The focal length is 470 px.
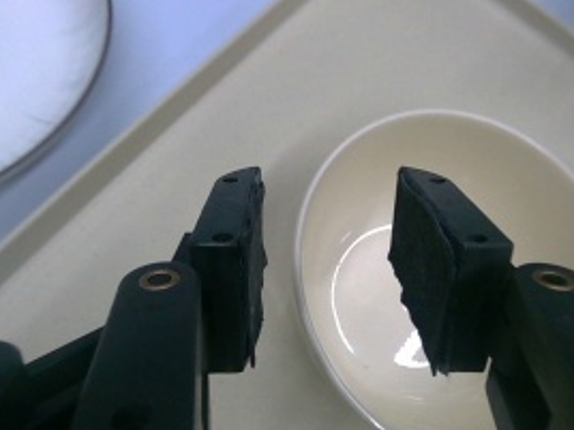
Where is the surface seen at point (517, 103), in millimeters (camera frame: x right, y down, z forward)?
(132, -64, 264)

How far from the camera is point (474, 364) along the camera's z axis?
0.284 feet

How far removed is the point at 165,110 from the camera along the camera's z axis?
211 mm

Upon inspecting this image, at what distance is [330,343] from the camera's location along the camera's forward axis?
0.20 meters

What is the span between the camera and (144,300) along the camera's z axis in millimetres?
72

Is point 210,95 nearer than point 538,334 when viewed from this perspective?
No

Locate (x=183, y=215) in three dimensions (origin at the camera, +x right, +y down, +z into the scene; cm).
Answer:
(-4.6, 0.0, 20.6)

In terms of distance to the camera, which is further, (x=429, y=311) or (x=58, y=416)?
(x=429, y=311)

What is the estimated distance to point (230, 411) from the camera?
18.2 centimetres

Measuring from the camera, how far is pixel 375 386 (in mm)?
194

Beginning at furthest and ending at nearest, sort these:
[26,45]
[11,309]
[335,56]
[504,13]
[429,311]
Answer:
[504,13], [335,56], [26,45], [11,309], [429,311]

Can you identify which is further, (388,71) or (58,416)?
(388,71)

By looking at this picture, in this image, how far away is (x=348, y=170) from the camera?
17.5 cm

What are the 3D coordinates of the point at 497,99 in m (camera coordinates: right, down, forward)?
(0.120, -0.066, 0.263)

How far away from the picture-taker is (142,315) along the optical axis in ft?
0.22

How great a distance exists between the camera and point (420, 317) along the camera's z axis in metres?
0.10

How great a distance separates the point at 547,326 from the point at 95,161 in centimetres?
17.8

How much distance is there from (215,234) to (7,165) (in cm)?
14.2

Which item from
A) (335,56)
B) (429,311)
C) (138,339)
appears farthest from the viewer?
(335,56)

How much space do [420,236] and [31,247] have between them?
0.16m

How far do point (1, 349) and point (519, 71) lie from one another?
0.960 ft

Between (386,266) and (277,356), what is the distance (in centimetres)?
6.4

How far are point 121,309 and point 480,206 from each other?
16.8 centimetres
